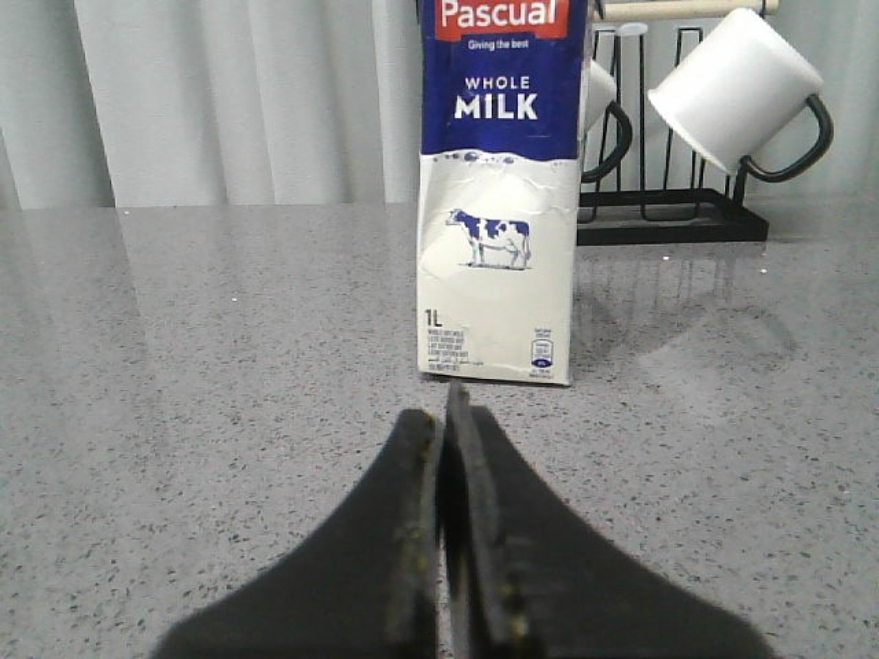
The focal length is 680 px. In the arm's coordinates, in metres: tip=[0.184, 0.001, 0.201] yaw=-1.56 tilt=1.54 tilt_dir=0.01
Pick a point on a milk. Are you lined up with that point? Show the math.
Milk: at (499, 191)
Spot straight below the gripper: below the picture
Gap right in the picture ≈ 0.029 m
Gap up in the picture ≈ 0.198 m
Picture right, in the arm's axes = (cos(yaw), sin(yaw)) = (cos(-1.56), sin(-1.56)) = (0.011, -1.000)
Picture up, in the arm's axes = (-sin(yaw), cos(yaw)) = (1.000, 0.011)
Move = gap right × picture right + gap up × picture up = 0.029 × (0.011, -1.000) + 0.198 × (1.000, 0.011) = (0.198, -0.027) m
New position = tip + move = (0.184, 0.001) + (0.198, -0.027) = (0.382, -0.026) m
Distance to move = √(0.198² + (-0.027)²) = 0.200 m
Lined up (within 0.02 m)? 0.200 ≥ 0.02, so no
